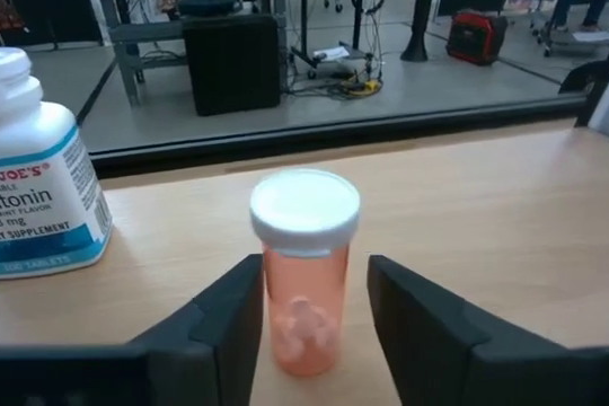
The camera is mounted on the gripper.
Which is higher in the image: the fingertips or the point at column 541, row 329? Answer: The fingertips.
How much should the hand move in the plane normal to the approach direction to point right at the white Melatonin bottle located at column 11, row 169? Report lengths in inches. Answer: 4.1 inches to the left, 1.0 inches up.
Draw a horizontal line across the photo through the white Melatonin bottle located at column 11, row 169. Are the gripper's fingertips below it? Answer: Yes.
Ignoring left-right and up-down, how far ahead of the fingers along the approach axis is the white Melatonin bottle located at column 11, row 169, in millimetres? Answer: Approx. 26 millimetres.
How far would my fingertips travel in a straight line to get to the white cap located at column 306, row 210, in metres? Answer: Approx. 0.036 metres.
